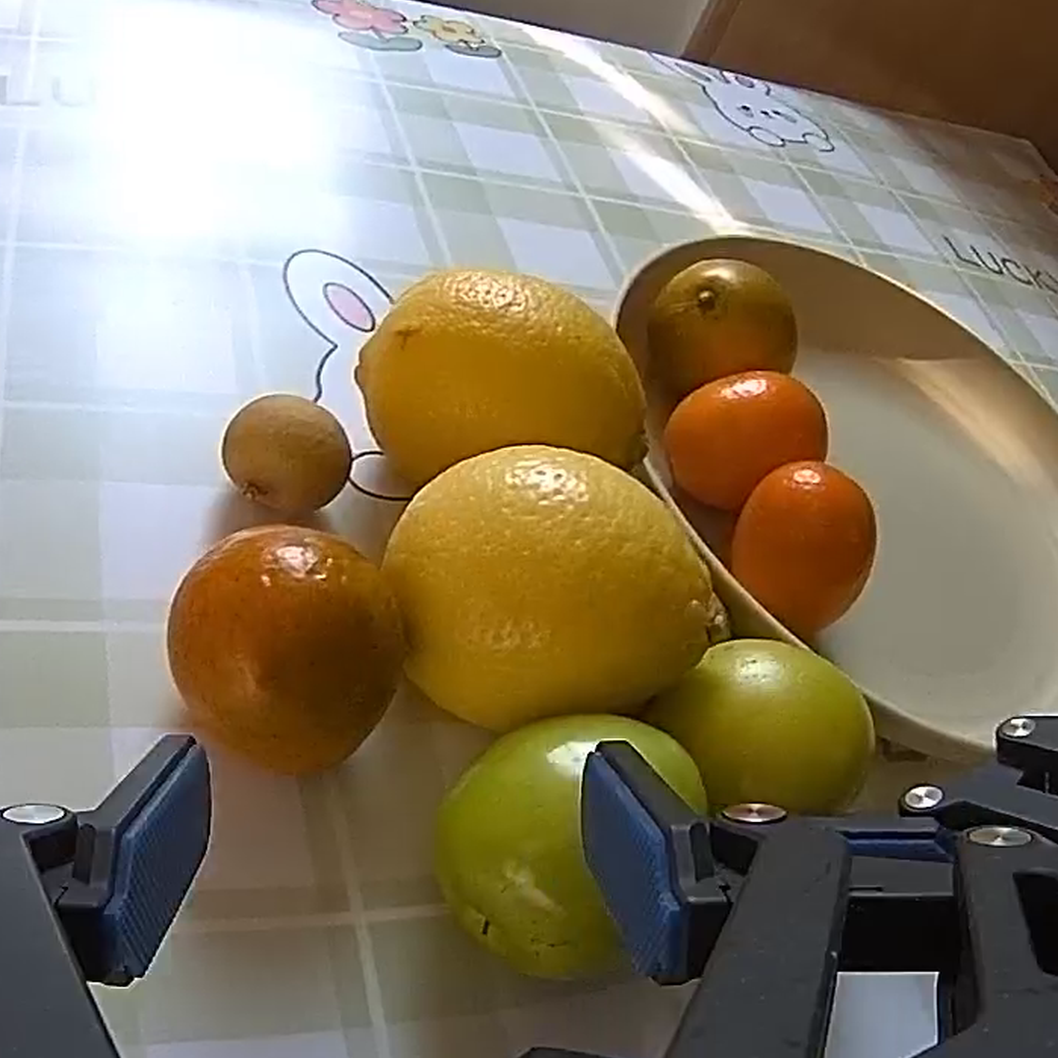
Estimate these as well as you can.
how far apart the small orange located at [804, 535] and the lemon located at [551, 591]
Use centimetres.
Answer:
approximately 8.5 centimetres
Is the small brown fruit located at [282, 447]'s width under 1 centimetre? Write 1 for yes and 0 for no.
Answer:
0
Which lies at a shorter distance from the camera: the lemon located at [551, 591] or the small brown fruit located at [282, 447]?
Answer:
the lemon
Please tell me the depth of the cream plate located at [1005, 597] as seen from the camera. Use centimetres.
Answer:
approximately 30.1 centimetres
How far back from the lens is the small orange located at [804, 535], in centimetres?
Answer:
approximately 24.6 centimetres
